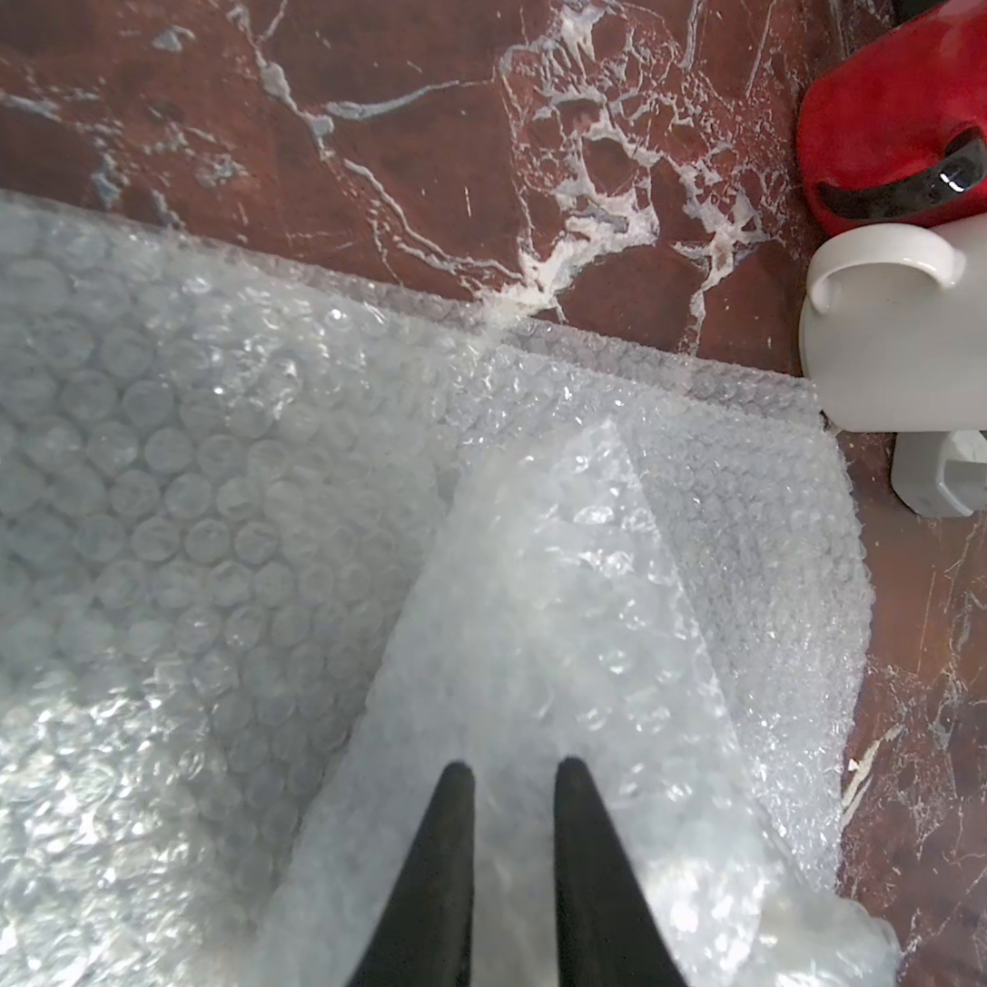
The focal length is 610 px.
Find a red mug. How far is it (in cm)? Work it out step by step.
Position in the image: (941, 126)
Edge pixels: (919, 16), (955, 218)
Size in the image = √((955 - 919)² + (218 - 16)²) = 205 px
Real size ≈ 7.9 cm
Depth = focal length · real size / size in the image = 610 · 7.9 / 205 = 23.5 cm
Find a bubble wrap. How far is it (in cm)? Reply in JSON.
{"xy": [56, 462], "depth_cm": 13.3}
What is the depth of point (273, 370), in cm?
15.9
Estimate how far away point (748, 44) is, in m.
0.277
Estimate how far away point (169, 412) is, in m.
0.145
